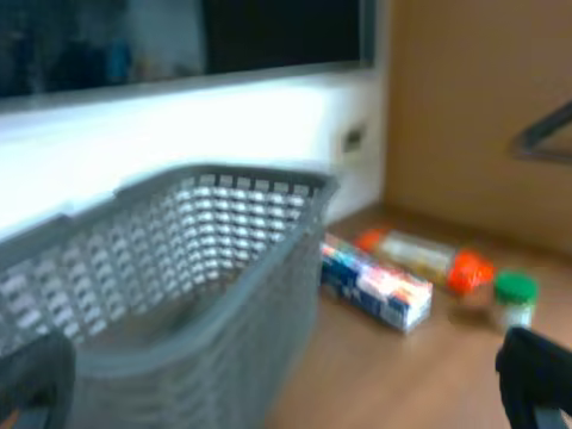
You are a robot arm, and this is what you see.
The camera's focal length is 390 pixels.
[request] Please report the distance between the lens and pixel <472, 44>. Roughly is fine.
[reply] ~88 centimetres
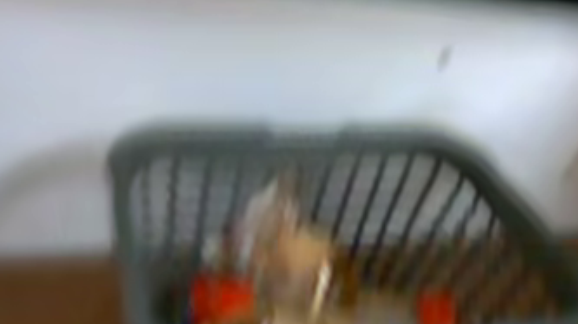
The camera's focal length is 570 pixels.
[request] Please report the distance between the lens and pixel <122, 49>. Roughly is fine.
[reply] ~62 centimetres
